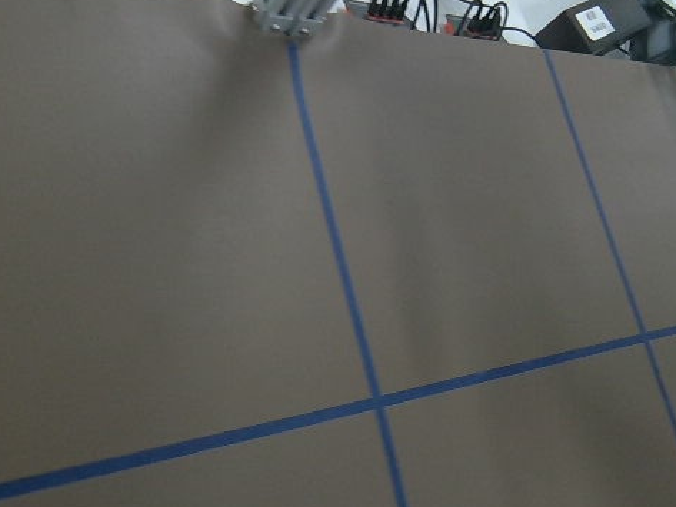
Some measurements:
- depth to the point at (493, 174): 29 inches.
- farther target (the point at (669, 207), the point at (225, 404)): The point at (669, 207).
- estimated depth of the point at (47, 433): 17 inches.
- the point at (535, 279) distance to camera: 28 inches.
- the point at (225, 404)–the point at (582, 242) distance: 19 inches.
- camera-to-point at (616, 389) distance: 28 inches.
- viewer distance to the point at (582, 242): 31 inches.
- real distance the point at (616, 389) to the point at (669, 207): 12 inches.
